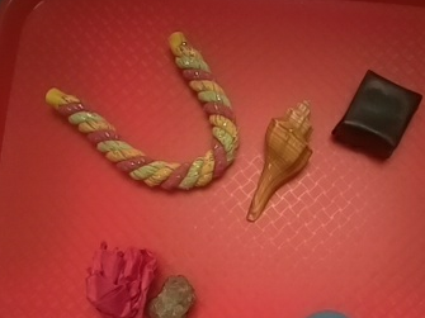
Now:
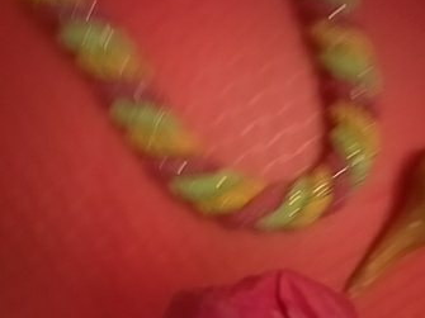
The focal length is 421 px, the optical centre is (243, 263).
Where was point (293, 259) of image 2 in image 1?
[210, 205]
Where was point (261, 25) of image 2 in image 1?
[167, 91]
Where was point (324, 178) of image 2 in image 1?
[209, 153]
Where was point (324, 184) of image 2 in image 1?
[209, 156]
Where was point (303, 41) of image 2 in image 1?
[190, 92]
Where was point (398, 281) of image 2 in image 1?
[281, 207]
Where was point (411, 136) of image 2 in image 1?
[264, 123]
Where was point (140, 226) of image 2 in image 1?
[121, 204]
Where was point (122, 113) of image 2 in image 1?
[103, 146]
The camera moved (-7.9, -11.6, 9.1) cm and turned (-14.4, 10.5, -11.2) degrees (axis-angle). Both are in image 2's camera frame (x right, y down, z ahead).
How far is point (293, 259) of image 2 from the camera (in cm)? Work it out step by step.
Same point in image 1: (210, 205)
Lens distortion: small
With the camera's turn undone = (210, 205) rotated by (14.4, -10.5, 11.2) degrees = (149, 73)
Parallax in y = 73 - 259 = -186 px
Pixels from centre = 73 - 263 = -190 px
Depth = (focal length · move down - pixels from centre · move ahead) / parallax = (421 · (-11.6) - (-190) · 9.1) / (-186) = (-4883.6 - (-1729)) / (-186) = -3154.6 / (-186) = 17.0 cm
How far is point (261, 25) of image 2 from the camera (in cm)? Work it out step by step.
Same point in image 1: (167, 91)
Lens distortion: too large to triangulate
Depth ≈ 15.2 cm
